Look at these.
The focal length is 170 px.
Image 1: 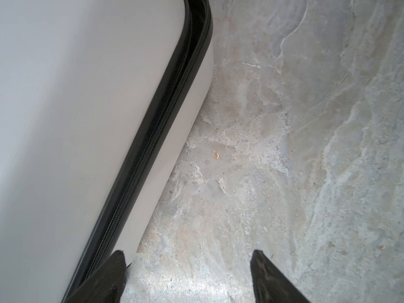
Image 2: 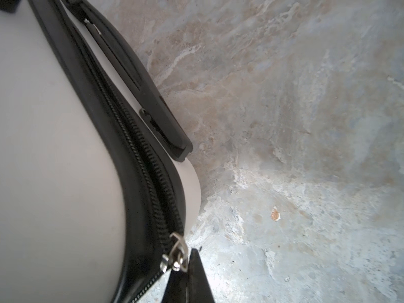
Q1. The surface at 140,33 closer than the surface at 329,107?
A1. No.

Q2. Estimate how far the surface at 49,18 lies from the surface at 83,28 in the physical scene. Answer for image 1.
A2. Around 12mm.

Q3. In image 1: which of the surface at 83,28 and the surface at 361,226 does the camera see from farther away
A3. The surface at 361,226.

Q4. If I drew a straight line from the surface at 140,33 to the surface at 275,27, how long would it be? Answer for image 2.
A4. Around 156mm.

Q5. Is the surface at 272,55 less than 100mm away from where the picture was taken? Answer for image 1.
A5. No.

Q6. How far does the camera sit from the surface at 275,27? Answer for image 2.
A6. Around 175mm.

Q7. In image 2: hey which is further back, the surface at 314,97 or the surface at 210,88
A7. The surface at 210,88.

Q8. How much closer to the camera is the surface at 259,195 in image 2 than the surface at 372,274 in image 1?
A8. 29mm.

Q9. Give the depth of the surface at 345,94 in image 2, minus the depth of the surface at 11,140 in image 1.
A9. 93mm.

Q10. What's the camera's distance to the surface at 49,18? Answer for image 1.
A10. Around 66mm.

